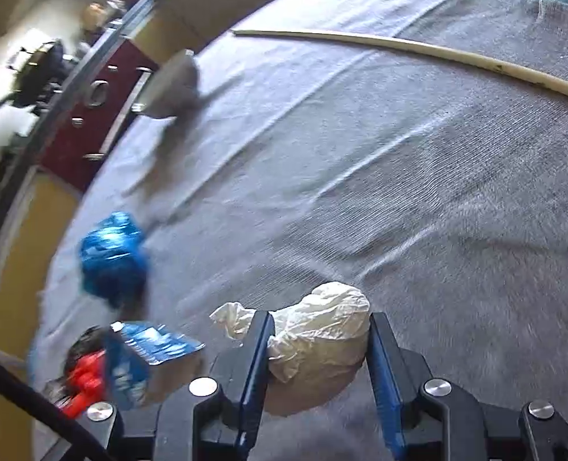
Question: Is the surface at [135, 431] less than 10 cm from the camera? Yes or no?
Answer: Yes

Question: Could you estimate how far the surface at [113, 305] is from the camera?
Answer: 30.9 cm

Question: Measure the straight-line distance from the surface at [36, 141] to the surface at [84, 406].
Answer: 72.2 cm

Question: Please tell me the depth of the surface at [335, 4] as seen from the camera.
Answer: 36.2 cm

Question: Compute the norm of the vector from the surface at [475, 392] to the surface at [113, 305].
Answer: 31.0 cm

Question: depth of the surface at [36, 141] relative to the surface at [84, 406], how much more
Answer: 45.3 cm

